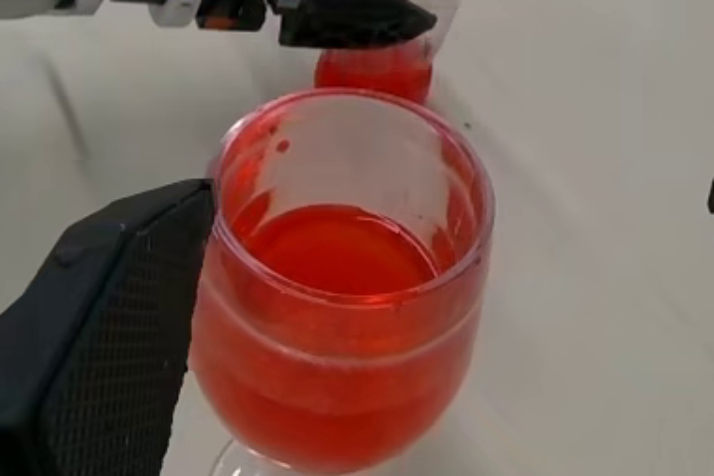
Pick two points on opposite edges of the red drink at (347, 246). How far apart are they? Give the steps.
Real size ≈ 8.9 cm
Endpoints: (312, 472), (372, 93)
Size in pixels = sqrt((372 - 312)^2 + (472 - 93)^2) = 384 px
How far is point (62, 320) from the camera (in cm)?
6.5
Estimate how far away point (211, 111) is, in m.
0.390
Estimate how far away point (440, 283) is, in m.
0.150
